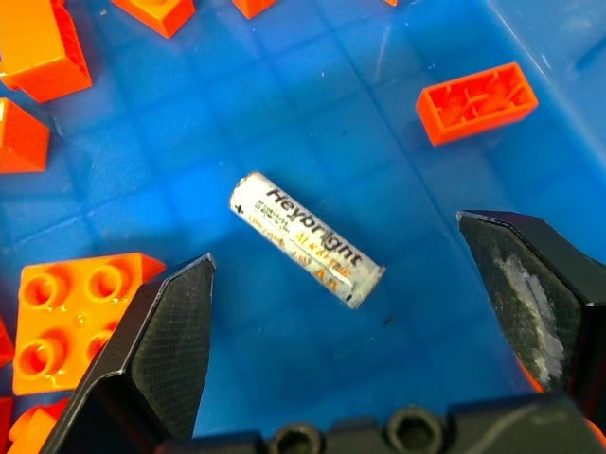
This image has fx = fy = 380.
<question>Check whether the width of the silver-grey battery at (x=339, y=267) is under 3 cm. Write 1 for yes and 0 for no.</question>
<answer>1</answer>
<question>For this image, determine the depth of the silver-grey battery at (x=339, y=267). In centimeters, please. Tell me briefly.</question>
<answer>Around 10.2 cm.</answer>
<question>What's the biggest dimension of the silver-grey battery at (x=339, y=267), in centimeters? Tell me briefly.</question>
<answer>close to 4.8 cm</answer>
